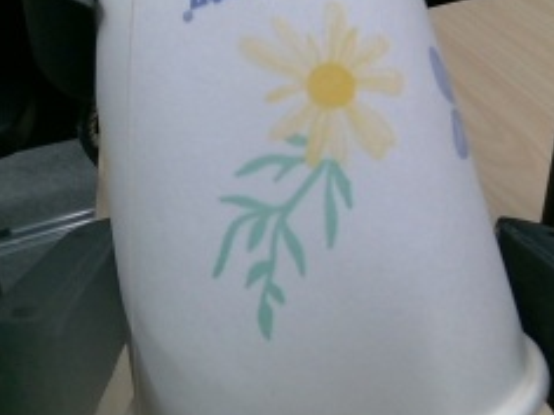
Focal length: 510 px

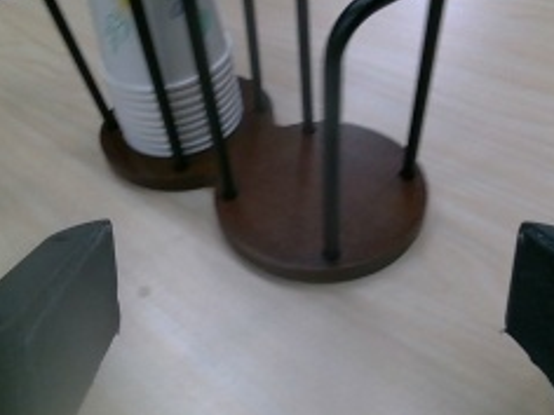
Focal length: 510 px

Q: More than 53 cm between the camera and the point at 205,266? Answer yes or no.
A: no
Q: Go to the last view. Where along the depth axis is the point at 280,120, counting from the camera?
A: 32.1 cm
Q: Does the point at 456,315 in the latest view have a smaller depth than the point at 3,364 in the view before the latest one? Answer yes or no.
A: no
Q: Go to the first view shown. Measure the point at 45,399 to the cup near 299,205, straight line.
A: 4.1 cm
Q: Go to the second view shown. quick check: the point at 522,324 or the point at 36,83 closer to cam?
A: the point at 522,324
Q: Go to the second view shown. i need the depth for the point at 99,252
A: 9.1 cm
